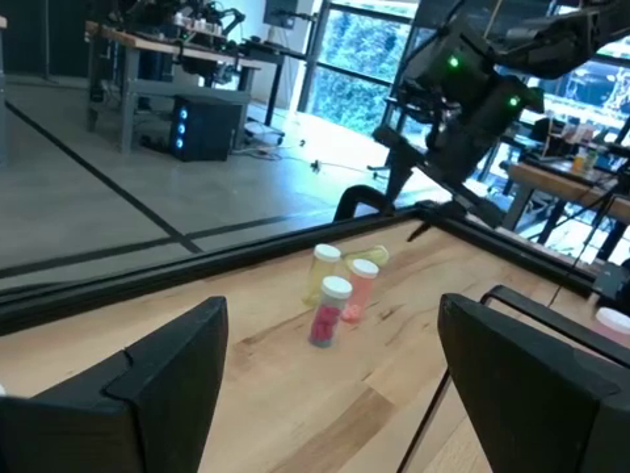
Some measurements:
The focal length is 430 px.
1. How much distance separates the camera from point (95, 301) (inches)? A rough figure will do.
14 in
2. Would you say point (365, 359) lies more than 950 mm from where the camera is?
Nope
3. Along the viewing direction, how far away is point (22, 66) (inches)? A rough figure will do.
135 in
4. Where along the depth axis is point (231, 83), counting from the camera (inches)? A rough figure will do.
130 in
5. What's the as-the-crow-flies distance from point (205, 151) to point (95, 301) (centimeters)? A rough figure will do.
289 cm
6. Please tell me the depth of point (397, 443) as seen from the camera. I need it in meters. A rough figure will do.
0.31 m
